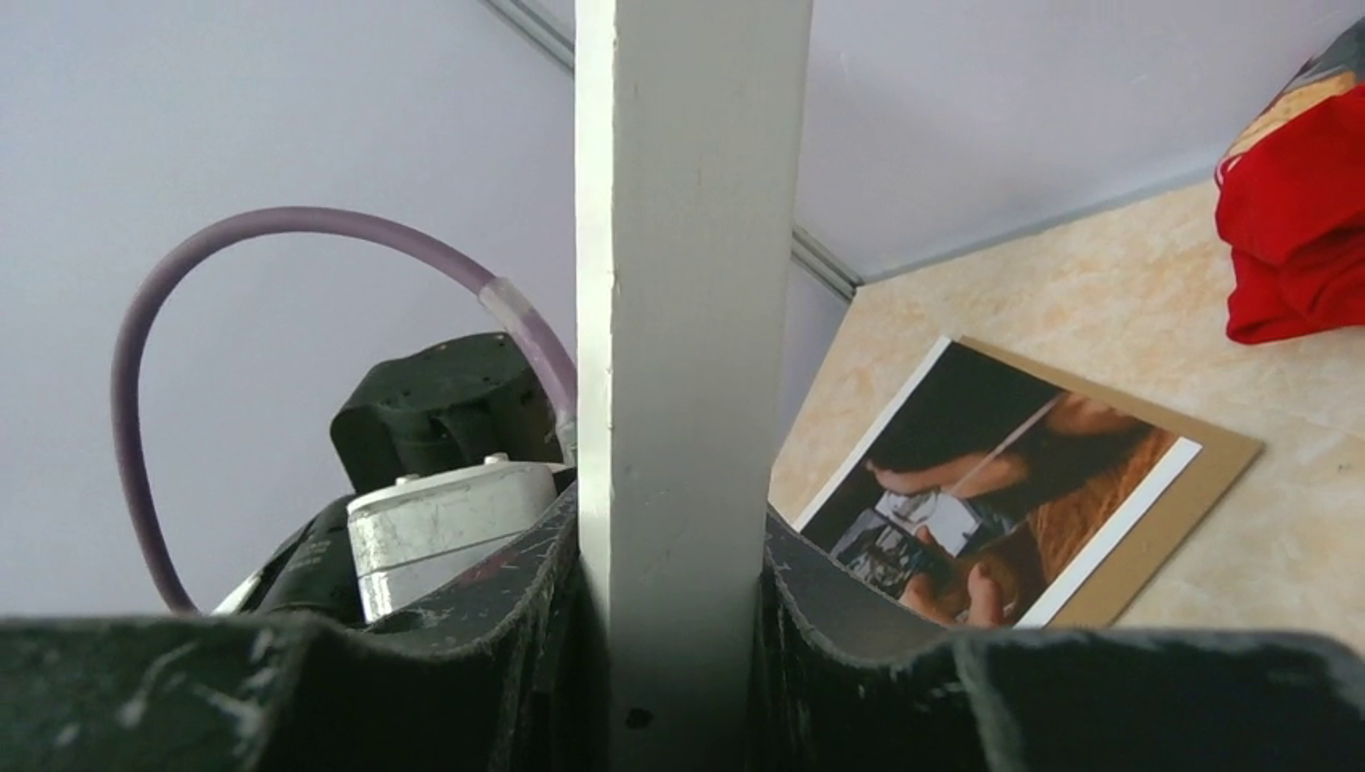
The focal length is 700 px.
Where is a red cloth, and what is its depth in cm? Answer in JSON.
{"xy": [1291, 205], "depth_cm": 39.4}
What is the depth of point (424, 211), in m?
0.757
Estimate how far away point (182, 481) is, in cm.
64.3
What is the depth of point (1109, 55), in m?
0.549
